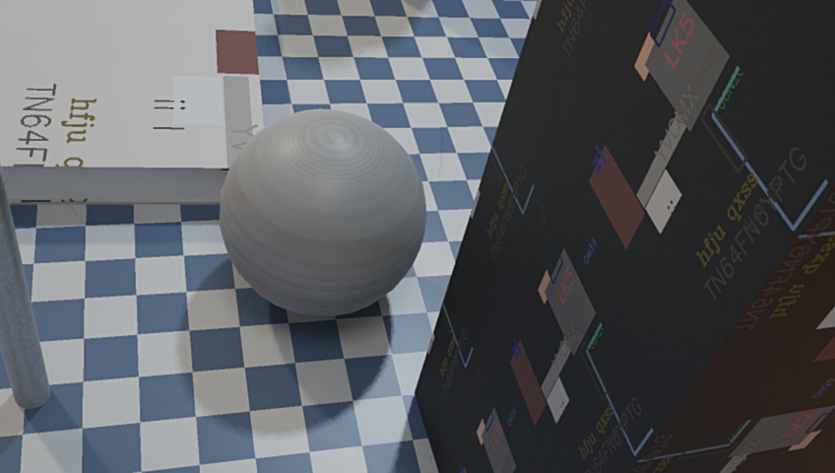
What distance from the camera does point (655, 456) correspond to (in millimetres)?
138

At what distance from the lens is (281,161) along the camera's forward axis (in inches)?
8.84

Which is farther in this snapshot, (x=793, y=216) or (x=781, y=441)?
(x=781, y=441)

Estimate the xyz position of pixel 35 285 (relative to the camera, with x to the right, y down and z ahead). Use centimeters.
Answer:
(-10.6, 1.4, 25.0)

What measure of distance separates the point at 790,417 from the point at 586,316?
3.5 cm

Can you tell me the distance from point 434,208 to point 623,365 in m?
0.164

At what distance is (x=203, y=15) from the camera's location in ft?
1.054

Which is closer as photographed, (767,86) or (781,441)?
(767,86)

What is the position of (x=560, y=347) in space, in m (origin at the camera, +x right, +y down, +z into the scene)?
(0.025, 0.020, 0.159)

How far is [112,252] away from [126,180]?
0.023 metres

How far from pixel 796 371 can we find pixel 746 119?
0.137 ft

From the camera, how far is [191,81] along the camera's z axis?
0.296m

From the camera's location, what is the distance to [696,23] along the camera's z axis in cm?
11.5

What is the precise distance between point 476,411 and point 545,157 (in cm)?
7.0

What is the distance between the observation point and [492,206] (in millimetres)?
183

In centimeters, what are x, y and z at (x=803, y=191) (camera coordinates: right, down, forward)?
(4.2, -0.5, 9.9)

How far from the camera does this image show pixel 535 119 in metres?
0.161

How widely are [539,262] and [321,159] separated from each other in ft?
0.257

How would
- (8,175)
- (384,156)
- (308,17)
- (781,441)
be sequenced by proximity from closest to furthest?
(781,441) < (384,156) < (8,175) < (308,17)

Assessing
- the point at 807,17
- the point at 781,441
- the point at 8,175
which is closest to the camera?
the point at 807,17

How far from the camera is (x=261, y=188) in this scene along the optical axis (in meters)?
0.224

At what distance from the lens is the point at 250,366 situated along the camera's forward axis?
0.803 feet
